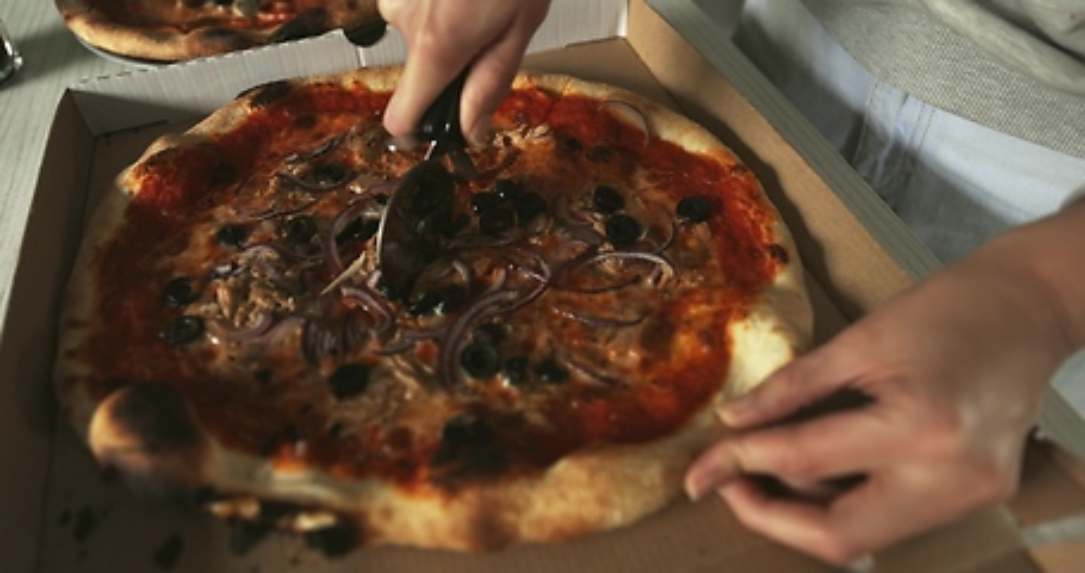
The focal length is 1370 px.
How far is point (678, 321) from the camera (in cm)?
58.2
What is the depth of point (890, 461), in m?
0.444
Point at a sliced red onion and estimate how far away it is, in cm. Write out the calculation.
Location: (463, 328)
Endpoints: (437, 376), (501, 290)
Size in pixels = √((501 − 437)² + (376 − 290)²) = 107 px
Actual size ≈ 4.5 cm
Depth = focal length × actual size / size in pixels = 1370 × 4.5 / 107 = 57.6 cm
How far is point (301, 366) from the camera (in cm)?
56.6
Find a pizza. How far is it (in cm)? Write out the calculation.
Location: (442, 361)
Endpoints: (63, 340), (807, 297)
Size in pixels = √((807 − 63)² + (340 − 297)²) = 745 px
Actual size ≈ 31.4 cm
Depth = focal length × actual size / size in pixels = 1370 × 31.4 / 745 = 57.7 cm
